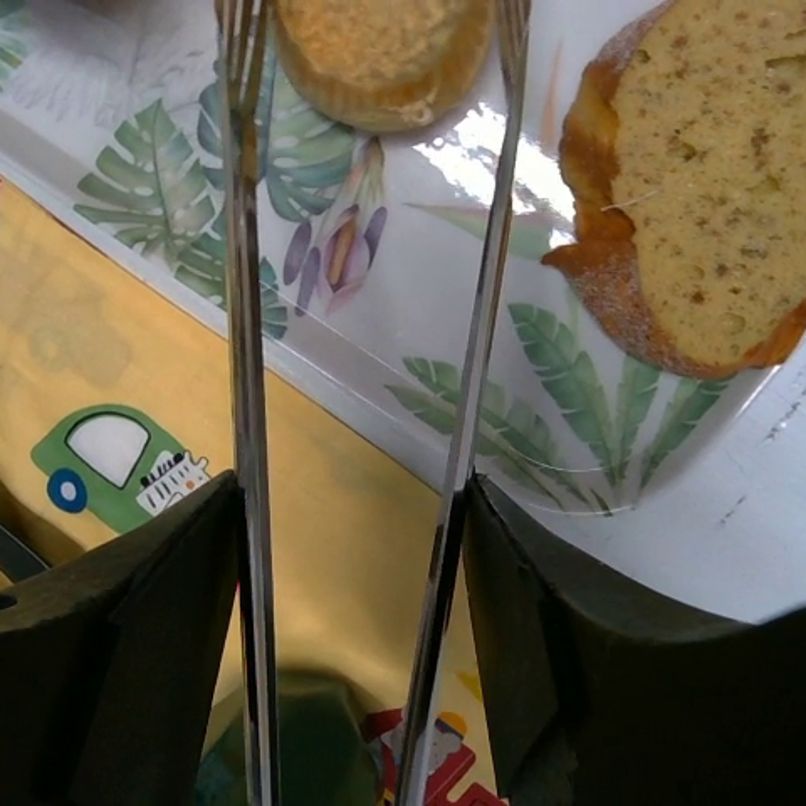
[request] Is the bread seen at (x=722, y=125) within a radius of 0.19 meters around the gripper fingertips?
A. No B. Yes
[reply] B
